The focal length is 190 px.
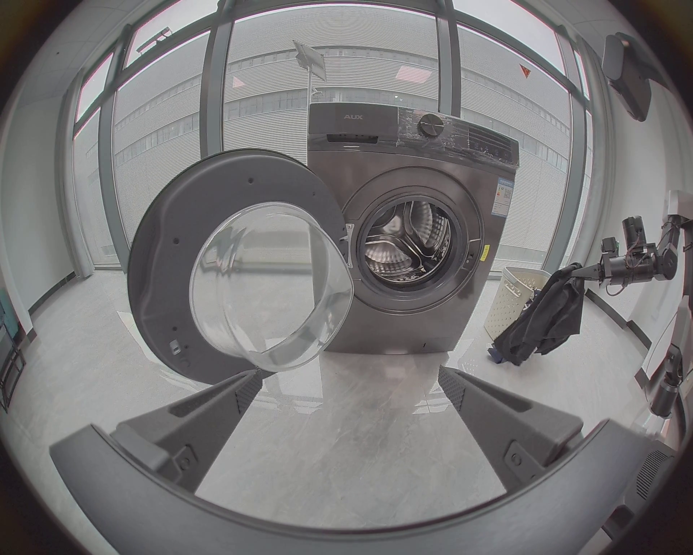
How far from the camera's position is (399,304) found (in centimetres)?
61.5

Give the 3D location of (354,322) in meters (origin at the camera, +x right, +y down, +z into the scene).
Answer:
(0.029, 0.161, 0.656)

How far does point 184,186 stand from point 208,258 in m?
0.10

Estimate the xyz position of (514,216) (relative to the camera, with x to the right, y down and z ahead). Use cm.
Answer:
(139.8, -51.1, 119.1)

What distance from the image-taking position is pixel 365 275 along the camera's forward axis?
0.57 m

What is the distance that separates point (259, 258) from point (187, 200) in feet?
0.45

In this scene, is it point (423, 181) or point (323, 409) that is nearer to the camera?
point (423, 181)

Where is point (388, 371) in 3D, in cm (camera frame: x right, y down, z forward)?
(16.8, 37.0, 68.4)

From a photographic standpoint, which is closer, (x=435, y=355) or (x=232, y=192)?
(x=232, y=192)

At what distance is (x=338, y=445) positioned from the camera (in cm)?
44.1

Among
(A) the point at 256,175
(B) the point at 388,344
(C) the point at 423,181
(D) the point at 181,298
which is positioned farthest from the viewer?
(B) the point at 388,344

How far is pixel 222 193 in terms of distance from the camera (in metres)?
0.21

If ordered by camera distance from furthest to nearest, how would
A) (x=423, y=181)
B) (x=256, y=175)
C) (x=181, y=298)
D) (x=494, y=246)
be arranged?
(x=494, y=246) > (x=423, y=181) > (x=256, y=175) > (x=181, y=298)

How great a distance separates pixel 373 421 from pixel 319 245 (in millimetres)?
568

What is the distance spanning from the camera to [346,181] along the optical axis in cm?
43.7

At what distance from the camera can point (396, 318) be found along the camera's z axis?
2.090 ft

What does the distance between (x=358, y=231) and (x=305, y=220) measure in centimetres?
20.9

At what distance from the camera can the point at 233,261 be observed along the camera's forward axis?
25.0cm

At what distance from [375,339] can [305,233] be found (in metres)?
0.52

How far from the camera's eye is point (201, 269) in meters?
0.22

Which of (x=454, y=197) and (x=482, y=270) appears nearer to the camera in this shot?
(x=454, y=197)

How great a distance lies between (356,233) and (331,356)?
51.1 cm

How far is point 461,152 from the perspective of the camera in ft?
1.22
